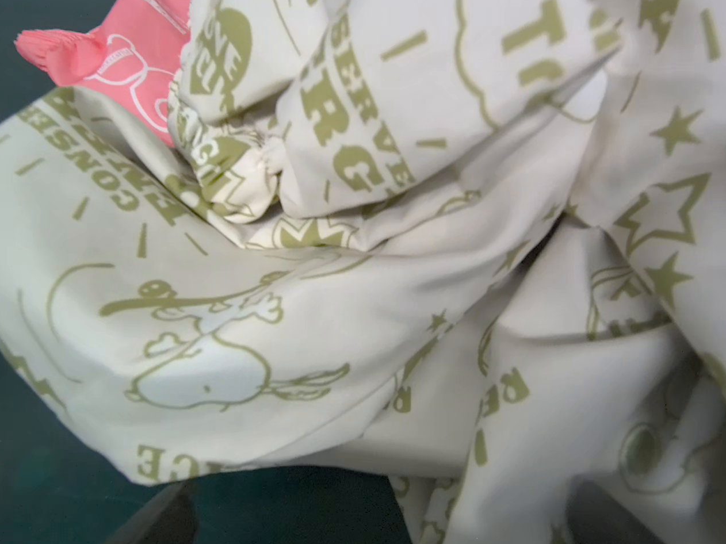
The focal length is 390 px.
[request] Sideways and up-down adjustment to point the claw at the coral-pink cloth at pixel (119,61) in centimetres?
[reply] left by 13.1 centimeters / up by 9.6 centimeters
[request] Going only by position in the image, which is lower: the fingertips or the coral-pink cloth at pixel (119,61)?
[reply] the fingertips
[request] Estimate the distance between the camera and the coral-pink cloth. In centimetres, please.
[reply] 20.9 centimeters
